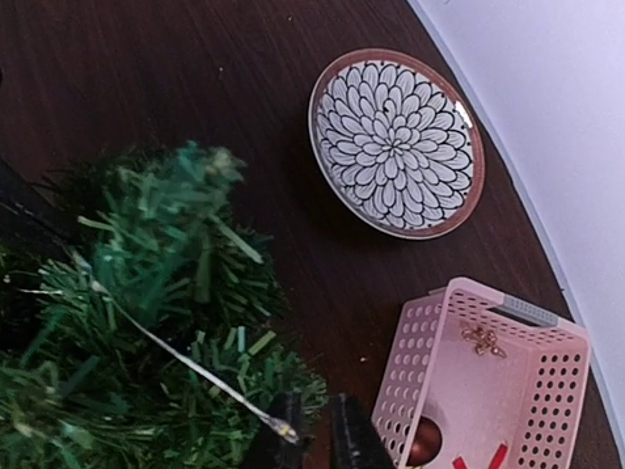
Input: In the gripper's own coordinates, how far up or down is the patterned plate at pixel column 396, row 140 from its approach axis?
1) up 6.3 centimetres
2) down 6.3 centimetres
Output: 2) down 6.3 centimetres
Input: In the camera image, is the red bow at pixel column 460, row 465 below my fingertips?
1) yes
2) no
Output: 1) yes
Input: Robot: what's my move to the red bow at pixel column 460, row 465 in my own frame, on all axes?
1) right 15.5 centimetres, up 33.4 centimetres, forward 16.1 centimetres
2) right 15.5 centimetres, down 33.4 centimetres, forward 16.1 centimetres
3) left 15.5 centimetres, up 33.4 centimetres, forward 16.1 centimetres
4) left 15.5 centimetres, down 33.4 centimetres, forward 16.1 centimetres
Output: 2) right 15.5 centimetres, down 33.4 centimetres, forward 16.1 centimetres
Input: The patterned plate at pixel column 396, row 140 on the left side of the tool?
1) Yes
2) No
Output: 2) No
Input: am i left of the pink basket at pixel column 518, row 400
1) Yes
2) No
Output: 1) Yes
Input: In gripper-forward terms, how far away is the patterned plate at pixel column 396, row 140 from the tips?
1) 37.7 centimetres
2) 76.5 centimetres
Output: 1) 37.7 centimetres
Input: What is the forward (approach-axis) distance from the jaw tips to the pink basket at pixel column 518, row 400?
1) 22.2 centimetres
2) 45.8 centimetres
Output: 1) 22.2 centimetres
